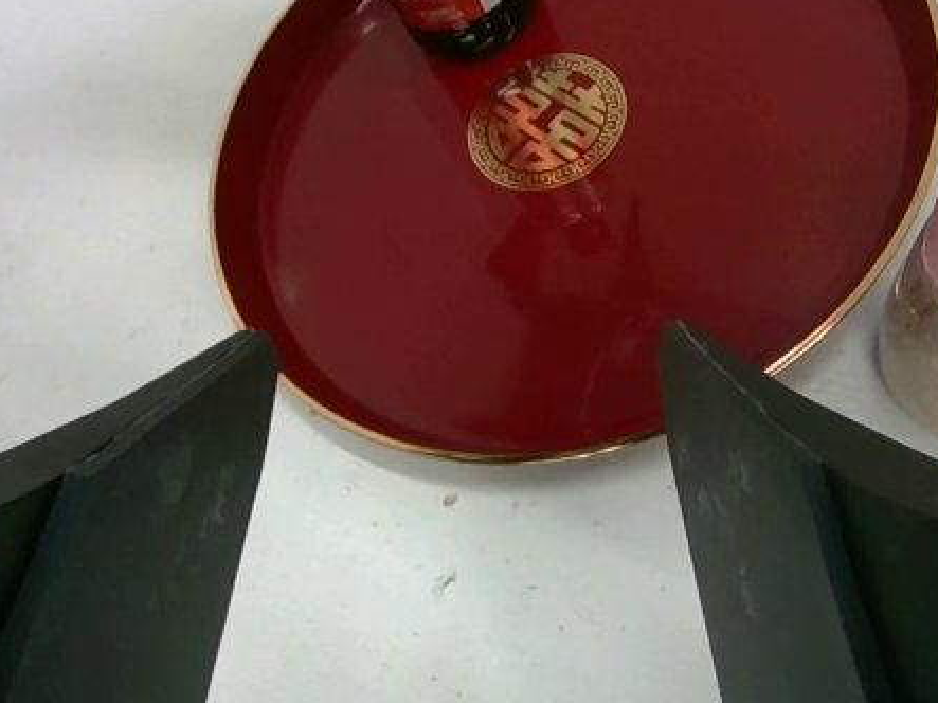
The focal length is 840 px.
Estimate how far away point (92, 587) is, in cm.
8.3
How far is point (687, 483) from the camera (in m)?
0.130
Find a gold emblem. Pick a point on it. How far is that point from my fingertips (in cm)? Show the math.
Where the fingertips would meet: pixel (464, 344), depth ≈ 14.9 cm
Gold emblem: pixel (547, 121), depth ≈ 35.5 cm
Ahead = object depth - fingertip depth = 35.5 - 14.9 = 20.6 cm
Right of the fingertips ≈ 2.8 cm
Down from the fingertips ≈ -6.8 cm
Straight-line distance = √(ahead² + right² + down²) = √(20.6² + 2.8² + (-6.8)²) = 21.9 cm
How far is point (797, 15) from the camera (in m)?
0.337
